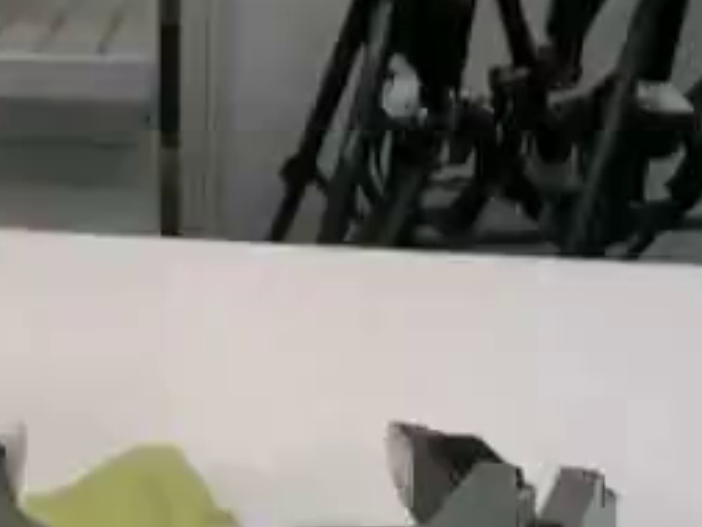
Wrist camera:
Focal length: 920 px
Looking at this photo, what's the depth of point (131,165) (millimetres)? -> About 1214 mm
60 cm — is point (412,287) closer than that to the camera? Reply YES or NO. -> YES
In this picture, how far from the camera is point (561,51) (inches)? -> About 38.4 in
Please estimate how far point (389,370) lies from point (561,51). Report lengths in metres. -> About 0.736 m
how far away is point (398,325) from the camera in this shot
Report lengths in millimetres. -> About 337 mm
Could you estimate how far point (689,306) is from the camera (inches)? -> About 14.5 in
